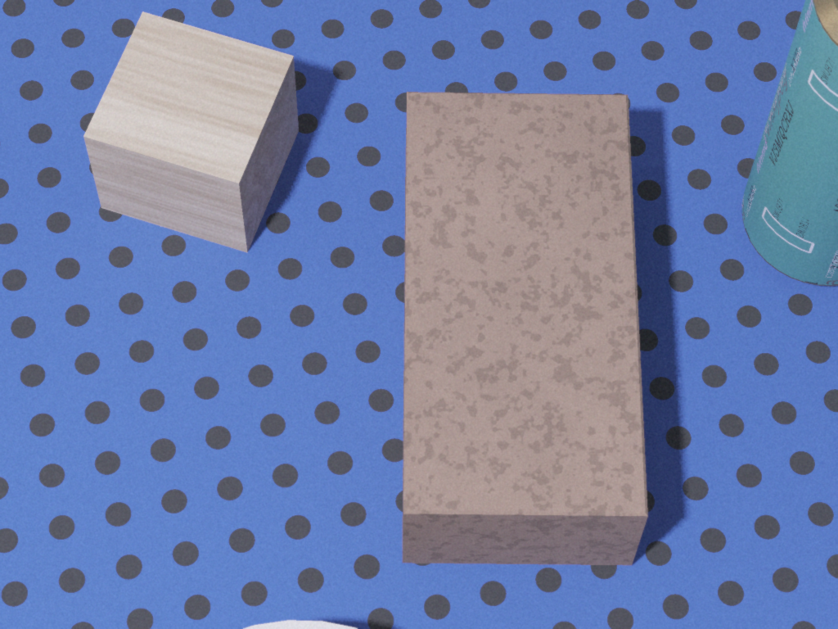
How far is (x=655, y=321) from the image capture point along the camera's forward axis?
26.54 inches

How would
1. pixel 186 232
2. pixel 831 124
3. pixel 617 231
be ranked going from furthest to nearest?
pixel 186 232, pixel 617 231, pixel 831 124

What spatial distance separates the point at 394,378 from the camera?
66.3 centimetres

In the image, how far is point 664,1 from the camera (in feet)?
2.394

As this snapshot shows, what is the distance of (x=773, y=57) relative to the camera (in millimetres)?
720

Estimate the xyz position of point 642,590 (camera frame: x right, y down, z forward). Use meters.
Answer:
(0.069, 0.084, 0.634)

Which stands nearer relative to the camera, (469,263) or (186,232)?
(469,263)

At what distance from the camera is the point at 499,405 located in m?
0.611

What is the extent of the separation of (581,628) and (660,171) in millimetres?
164

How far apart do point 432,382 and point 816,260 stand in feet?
0.451

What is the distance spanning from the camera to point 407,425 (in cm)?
60.8

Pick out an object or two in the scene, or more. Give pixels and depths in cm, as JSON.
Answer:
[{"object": "block", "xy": [193, 131], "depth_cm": 64.9}]

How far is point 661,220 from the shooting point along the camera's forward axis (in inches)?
27.19

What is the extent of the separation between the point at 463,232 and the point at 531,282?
1.06 inches

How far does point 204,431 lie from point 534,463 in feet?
0.374

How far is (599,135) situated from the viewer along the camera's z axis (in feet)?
2.142

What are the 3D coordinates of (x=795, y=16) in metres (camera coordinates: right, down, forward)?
(0.133, -0.105, 0.728)

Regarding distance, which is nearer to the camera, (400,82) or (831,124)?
(831,124)
